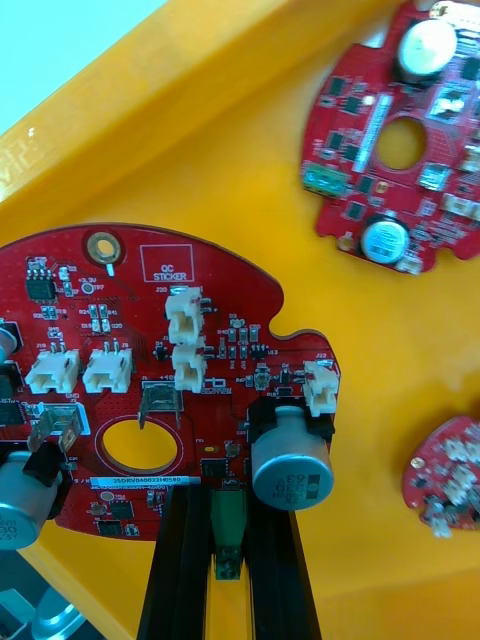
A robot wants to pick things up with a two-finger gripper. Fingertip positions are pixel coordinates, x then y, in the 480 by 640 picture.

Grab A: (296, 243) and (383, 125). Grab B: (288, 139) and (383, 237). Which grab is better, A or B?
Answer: A

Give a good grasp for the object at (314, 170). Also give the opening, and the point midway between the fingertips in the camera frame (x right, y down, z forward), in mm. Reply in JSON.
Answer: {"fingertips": [[275, 230], [381, 120]], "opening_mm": 57, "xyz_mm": [38, -53, 157]}

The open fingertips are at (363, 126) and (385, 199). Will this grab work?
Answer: No

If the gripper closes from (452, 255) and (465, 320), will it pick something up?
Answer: No

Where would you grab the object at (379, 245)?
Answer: [[335, 252], [432, 215]]

